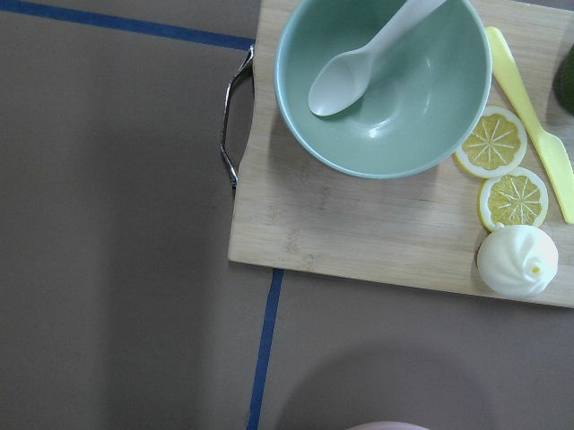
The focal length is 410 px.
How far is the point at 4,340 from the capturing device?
35.6 centimetres

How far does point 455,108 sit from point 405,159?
4.8 cm

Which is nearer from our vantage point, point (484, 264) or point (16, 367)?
point (484, 264)

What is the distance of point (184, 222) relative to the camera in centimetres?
35.1

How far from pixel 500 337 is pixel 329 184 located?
7.94 inches

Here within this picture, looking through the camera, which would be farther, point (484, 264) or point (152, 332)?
point (152, 332)

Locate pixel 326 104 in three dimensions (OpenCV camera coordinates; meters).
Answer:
(0.028, -0.082, 0.310)

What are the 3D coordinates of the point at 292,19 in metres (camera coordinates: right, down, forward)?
(0.003, -0.126, 0.267)

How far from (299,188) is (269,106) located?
0.232ft

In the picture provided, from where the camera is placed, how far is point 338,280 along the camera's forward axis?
0.356 m

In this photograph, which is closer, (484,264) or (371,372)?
(484,264)

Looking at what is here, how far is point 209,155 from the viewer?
347mm

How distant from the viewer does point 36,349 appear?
0.356 meters

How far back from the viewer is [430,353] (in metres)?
0.362

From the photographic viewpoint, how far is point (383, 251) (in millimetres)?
348

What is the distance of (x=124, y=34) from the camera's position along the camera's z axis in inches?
13.34

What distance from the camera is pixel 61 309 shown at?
1.162ft

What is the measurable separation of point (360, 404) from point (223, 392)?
0.120 metres

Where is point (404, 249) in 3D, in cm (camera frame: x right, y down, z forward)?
(9.7, 3.0, 34.8)

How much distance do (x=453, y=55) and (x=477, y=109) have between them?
4.8cm

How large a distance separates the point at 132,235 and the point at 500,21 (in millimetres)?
352
